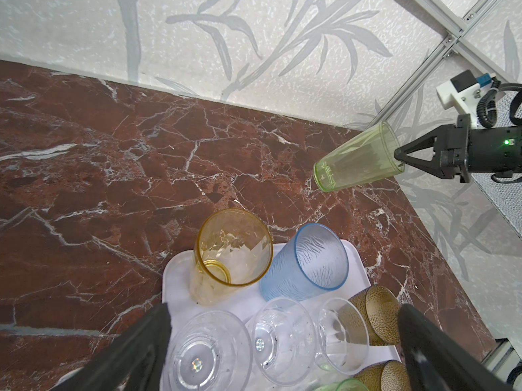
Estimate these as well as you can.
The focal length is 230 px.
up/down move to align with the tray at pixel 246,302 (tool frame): Down: 8.5 inches.
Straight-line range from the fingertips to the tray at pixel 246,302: 11.3 inches.
